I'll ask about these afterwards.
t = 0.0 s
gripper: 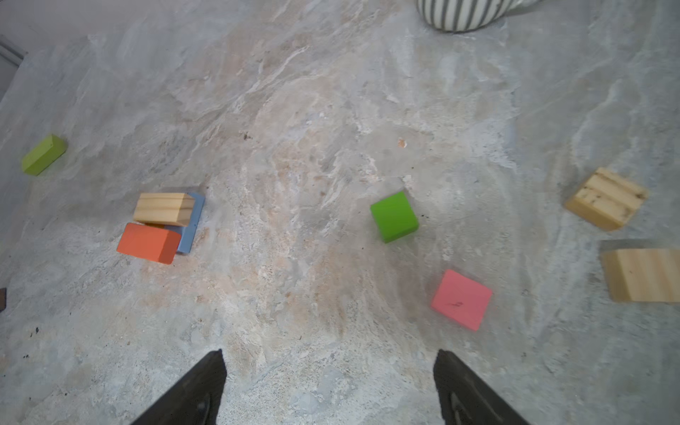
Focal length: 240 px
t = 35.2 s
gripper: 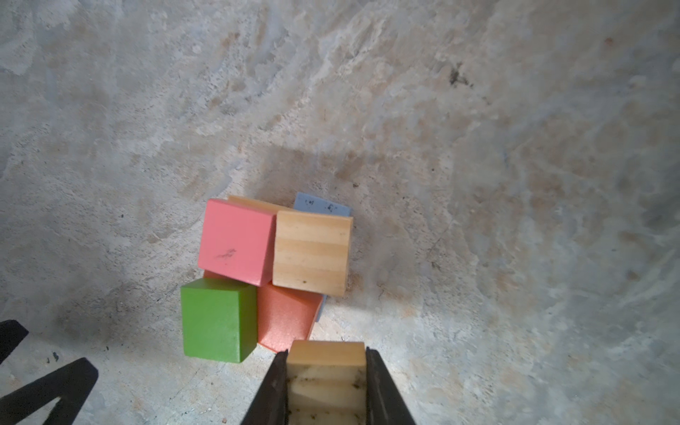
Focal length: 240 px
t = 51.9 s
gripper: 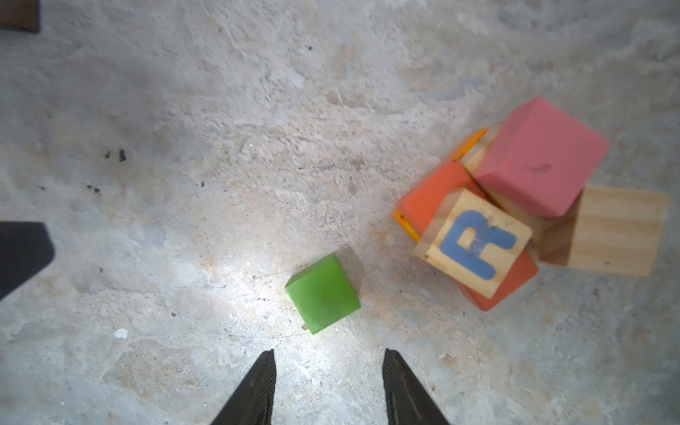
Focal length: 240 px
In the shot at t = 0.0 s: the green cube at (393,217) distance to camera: 19.4 centimetres
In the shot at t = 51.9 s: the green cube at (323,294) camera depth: 12.8 centimetres
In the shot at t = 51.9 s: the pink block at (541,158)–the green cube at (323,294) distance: 10.6 centimetres
